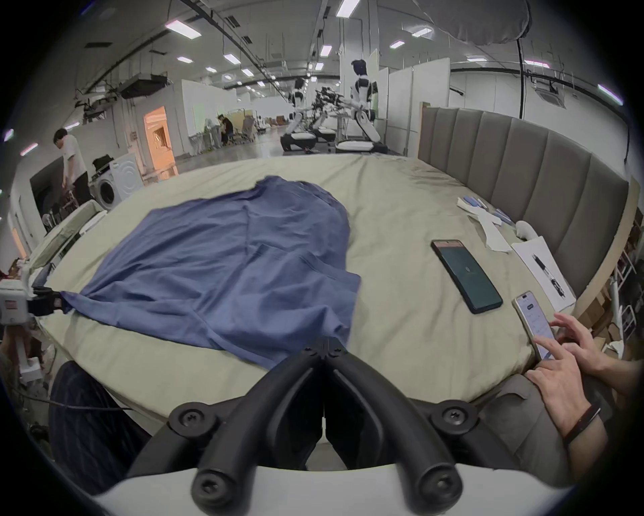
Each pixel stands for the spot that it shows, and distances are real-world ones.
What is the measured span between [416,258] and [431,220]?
0.536 feet

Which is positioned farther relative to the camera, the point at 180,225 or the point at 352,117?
the point at 352,117

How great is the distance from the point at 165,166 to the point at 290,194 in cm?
769.4

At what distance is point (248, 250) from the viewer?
0.957 ft

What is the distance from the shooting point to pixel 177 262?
0.277m

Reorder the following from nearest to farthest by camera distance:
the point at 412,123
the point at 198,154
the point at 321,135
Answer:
the point at 412,123 < the point at 321,135 < the point at 198,154

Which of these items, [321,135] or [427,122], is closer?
[427,122]

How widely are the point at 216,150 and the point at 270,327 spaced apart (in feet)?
25.139

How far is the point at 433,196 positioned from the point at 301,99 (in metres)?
3.740

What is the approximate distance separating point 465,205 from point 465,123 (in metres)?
0.468

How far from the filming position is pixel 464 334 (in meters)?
0.187

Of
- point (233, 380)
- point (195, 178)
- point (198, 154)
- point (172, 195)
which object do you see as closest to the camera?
point (233, 380)

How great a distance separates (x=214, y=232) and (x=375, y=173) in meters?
0.591

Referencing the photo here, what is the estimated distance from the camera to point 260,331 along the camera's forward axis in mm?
180

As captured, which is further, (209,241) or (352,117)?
(352,117)

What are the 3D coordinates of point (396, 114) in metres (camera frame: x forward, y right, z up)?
(2.860, 1.465, 2.811)

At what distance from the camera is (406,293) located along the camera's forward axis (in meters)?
0.243

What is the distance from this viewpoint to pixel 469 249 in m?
0.311

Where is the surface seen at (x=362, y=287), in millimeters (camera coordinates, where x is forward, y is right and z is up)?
(253, 55, -40)

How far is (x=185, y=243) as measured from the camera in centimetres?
32.3

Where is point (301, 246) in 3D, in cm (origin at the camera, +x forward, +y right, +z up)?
(30.1, -3.3, 1.9)

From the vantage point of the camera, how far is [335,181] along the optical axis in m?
0.572

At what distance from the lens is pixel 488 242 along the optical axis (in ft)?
1.059
